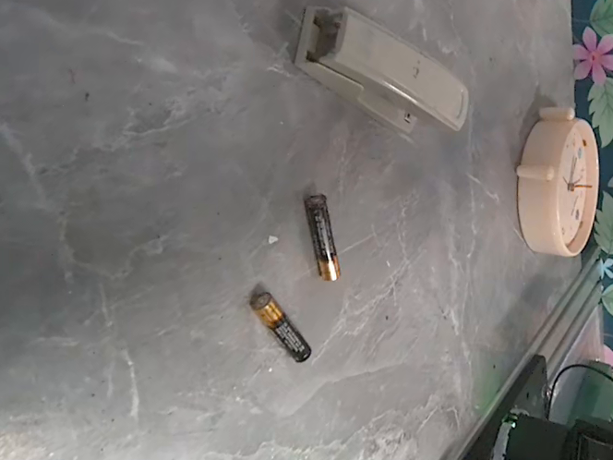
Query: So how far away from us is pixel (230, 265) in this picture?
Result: I'd say 30.0 cm.
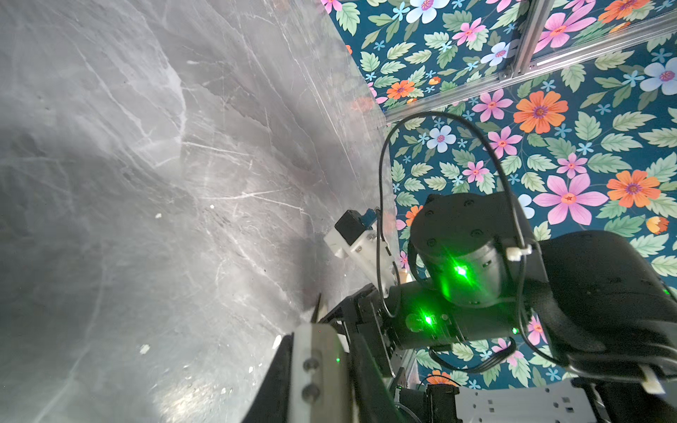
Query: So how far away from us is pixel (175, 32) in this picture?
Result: I'd say 17.8 cm.
